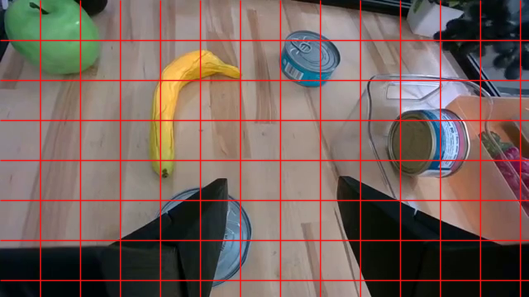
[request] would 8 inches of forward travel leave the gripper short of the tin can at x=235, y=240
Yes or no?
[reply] no
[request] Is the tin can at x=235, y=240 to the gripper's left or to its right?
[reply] left
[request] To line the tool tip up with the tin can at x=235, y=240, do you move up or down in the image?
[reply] down
